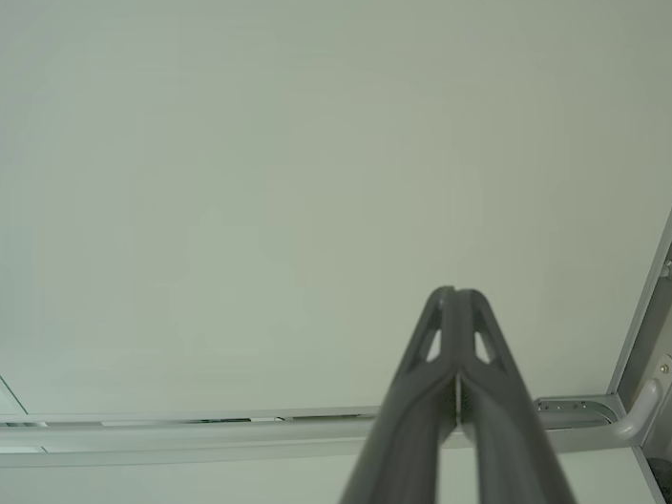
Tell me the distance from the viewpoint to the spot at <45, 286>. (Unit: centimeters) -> 79.5cm.
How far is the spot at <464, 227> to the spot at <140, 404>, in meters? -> 0.673m.
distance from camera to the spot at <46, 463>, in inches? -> 35.5in.
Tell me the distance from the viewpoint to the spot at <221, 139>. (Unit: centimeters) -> 65.3cm.
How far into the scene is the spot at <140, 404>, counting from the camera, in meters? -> 0.934m.
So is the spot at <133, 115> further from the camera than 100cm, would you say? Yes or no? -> No.
